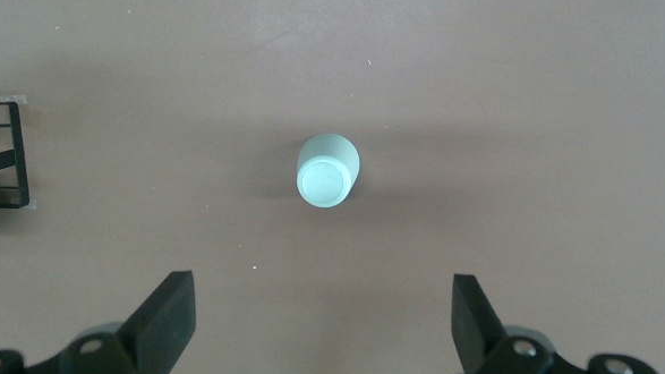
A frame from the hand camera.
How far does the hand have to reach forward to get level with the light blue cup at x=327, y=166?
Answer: About 0.292 m, forward only.
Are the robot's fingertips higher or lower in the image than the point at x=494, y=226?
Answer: The robot's fingertips are lower in the image.
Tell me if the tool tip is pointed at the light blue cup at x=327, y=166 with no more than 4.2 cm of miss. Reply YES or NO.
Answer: YES
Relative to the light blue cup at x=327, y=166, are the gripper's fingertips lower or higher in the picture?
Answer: The gripper's fingertips are lower in the picture.
